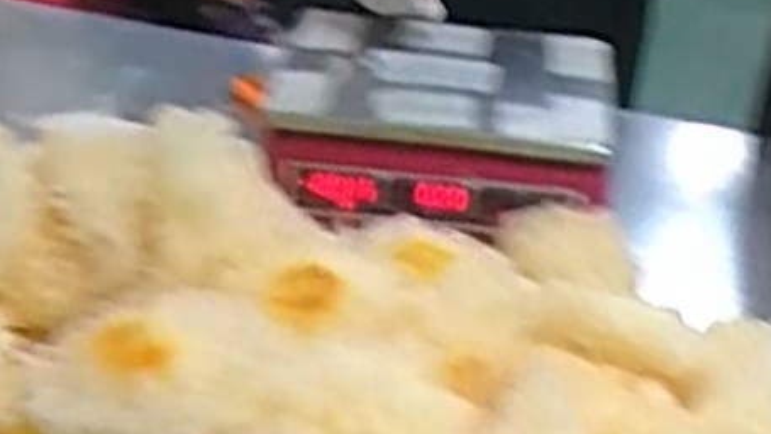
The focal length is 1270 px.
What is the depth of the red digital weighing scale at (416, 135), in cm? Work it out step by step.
Edge pixels: (259, 108), (613, 146)
Real size ~ 30.7 cm
Apparent size = sqrt((613 - 259)**2 + (146 - 108)**2) = 356 px
Distance from the camera = focal length * real size / apparent size = 1270 * 30.7 / 356 = 109.5 cm
